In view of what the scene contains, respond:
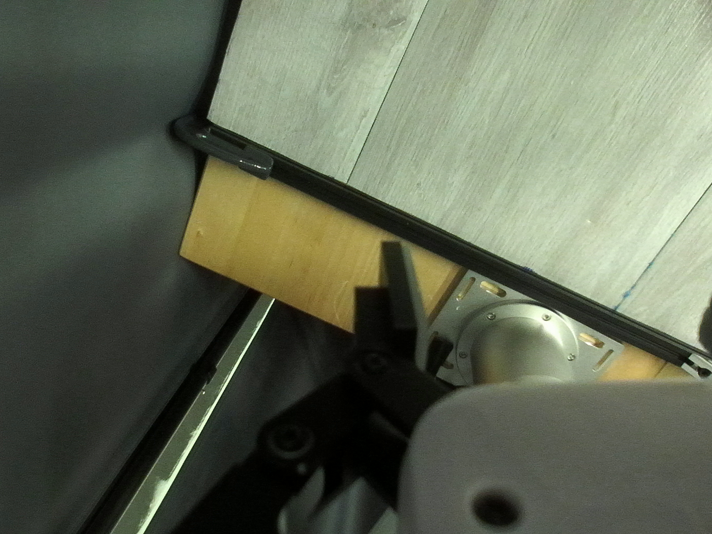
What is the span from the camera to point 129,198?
375mm

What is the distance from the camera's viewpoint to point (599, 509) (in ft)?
0.217

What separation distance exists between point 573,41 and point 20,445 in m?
0.521

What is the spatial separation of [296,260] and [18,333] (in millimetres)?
256

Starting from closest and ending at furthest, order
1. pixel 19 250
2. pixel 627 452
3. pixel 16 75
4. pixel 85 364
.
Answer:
pixel 627 452 → pixel 16 75 → pixel 19 250 → pixel 85 364

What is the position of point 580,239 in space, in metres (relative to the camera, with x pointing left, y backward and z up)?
(-0.221, -0.533, 0.028)

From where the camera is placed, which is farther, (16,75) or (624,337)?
(624,337)

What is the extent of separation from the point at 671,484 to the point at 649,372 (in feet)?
1.900

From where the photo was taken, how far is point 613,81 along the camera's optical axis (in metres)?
0.476

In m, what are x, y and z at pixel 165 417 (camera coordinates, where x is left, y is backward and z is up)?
(0.180, -0.496, -0.142)

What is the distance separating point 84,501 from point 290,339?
333 millimetres

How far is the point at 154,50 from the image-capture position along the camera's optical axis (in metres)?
0.354

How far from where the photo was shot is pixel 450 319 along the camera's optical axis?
58.0 centimetres

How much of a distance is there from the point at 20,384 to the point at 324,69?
35.9 centimetres

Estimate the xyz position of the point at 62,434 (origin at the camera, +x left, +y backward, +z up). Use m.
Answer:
(0.203, -0.362, -0.116)

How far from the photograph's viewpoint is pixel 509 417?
0.255 feet

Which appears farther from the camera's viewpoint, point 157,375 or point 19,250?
point 157,375

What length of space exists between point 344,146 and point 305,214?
0.084m

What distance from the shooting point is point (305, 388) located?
26.93 inches

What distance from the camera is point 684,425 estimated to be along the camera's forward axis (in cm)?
7.6

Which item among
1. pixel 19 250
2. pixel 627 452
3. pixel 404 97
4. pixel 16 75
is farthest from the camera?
pixel 404 97

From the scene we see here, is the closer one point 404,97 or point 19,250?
point 19,250

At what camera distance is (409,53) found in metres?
0.487
